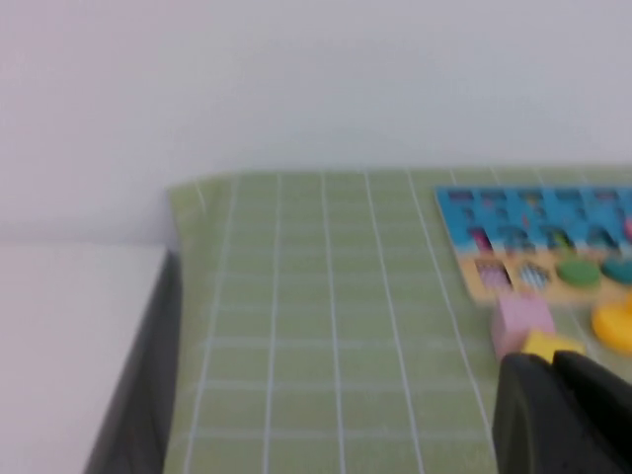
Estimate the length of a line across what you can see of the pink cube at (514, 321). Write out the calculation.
True span ≈ 4.3 cm
Edges: (491, 331), (547, 308)
Span in pixels = √((547 - 491)² + (331 - 308)²) = 61 px
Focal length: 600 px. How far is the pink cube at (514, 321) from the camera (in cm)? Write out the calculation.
Distance = focal length · true span / span in pixels = 600 · 4.3 / 61 = 42.3 cm
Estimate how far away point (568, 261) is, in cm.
51.7
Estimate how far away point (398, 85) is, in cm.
64.3
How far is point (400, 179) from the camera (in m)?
0.660
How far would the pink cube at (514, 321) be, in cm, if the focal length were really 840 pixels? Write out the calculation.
Distance = focal length · true span / span in pixels = 840 · 4.3 / 61 = 59.2 cm
